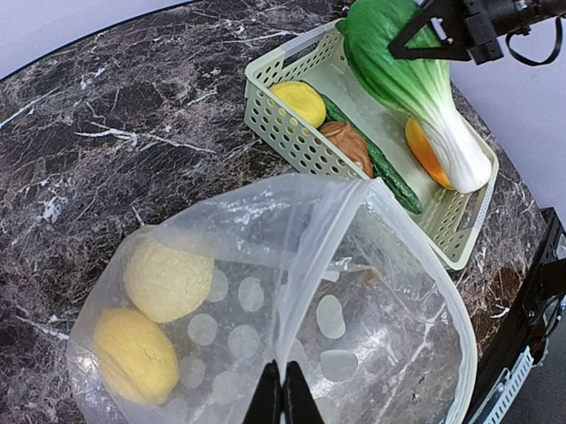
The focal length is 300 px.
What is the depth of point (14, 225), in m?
0.241
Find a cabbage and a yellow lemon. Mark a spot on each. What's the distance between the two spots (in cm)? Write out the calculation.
Cabbage: pixel (413, 87), depth: about 26.6 cm
Yellow lemon: pixel (299, 96), depth: about 30.9 cm
Difference across the image: about 11.3 cm
Depth difference = 30.9 - 26.6 = 4.3 cm
Straight-line distance = sqrt(difference across the image^2 + depth difference^2) = sqrt(11.3^2 + 4.3^2) = 12.1 cm
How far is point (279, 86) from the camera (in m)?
0.311
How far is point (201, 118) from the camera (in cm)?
33.6
